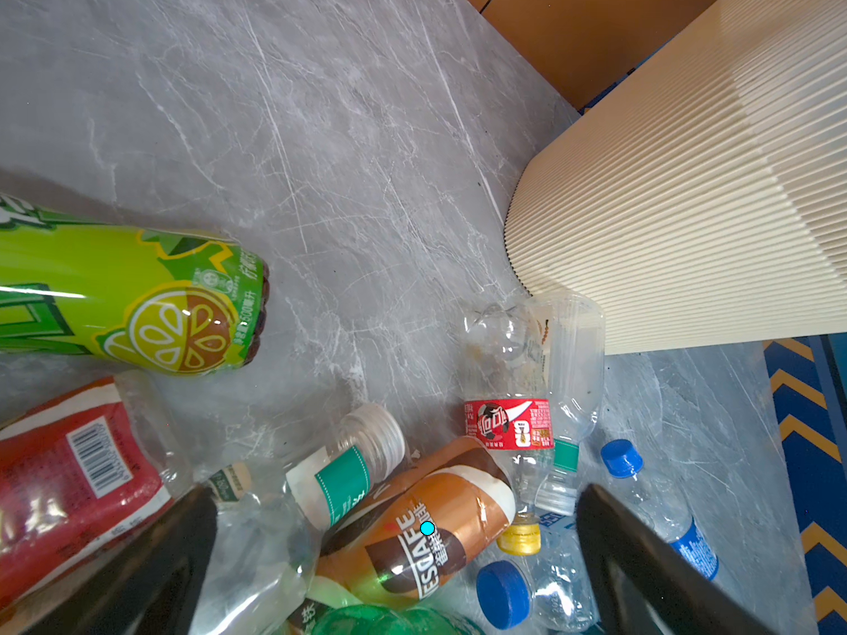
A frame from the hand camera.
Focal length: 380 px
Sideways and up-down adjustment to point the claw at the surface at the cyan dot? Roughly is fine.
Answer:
right by 2 cm and down by 11 cm
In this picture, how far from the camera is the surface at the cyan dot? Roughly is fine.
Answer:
20 cm
